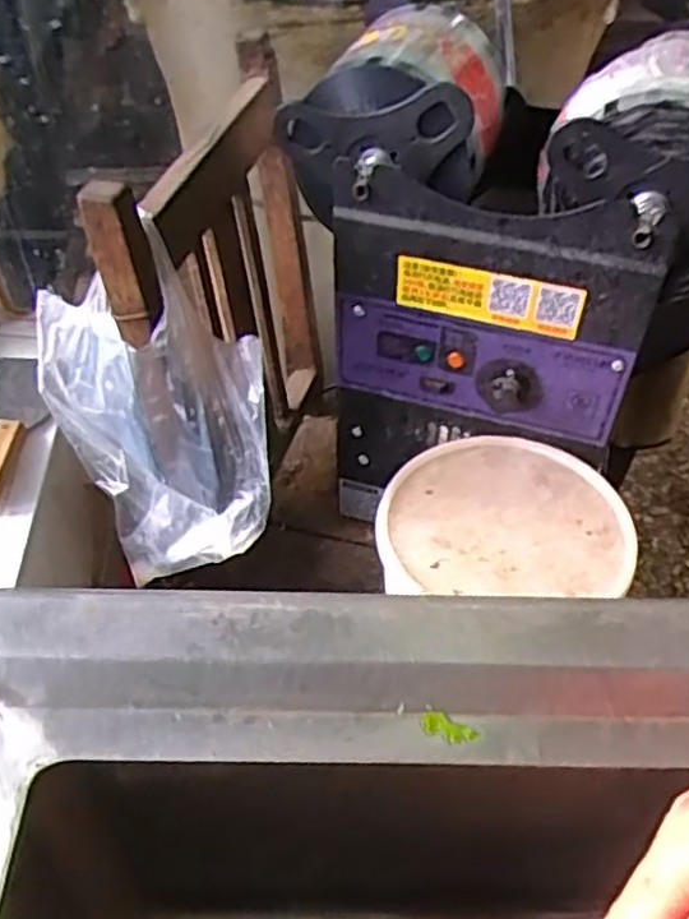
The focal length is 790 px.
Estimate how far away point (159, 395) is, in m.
0.615
